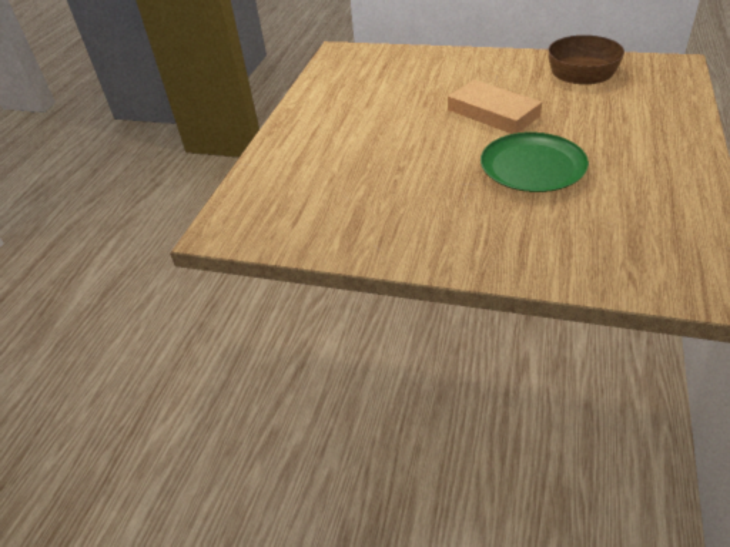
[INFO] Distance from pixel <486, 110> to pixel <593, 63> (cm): 30.0
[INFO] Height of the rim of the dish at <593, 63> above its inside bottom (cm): 3.7
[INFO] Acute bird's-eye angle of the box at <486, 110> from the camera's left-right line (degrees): 44
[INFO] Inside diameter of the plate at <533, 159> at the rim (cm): 15.6
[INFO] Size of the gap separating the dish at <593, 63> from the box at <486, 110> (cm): 12.3
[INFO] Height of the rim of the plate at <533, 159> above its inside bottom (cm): 1.1
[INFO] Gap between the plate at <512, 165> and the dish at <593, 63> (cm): 19.6
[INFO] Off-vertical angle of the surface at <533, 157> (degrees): 90
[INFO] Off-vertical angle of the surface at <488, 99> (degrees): 90
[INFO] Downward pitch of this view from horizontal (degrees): 43
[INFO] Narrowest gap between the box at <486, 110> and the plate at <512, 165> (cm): 1.6
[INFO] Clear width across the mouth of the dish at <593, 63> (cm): 13.1
